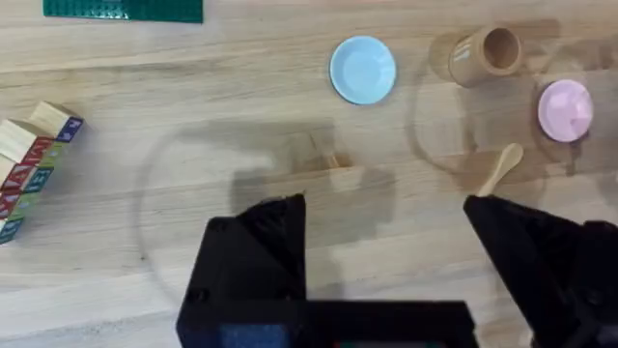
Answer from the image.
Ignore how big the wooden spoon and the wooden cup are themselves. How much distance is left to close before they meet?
89 mm
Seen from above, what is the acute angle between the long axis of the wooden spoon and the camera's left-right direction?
44 degrees
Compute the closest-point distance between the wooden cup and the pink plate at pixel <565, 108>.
81 mm
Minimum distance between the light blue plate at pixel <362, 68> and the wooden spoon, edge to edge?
168 mm
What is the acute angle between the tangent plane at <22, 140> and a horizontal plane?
2 degrees
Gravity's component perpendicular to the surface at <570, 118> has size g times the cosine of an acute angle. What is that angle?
7 degrees
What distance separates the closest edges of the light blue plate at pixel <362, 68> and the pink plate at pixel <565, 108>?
194 mm
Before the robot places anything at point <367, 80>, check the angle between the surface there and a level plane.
2 degrees
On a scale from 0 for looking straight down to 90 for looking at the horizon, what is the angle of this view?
9 degrees
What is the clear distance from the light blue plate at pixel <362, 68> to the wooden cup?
70 mm
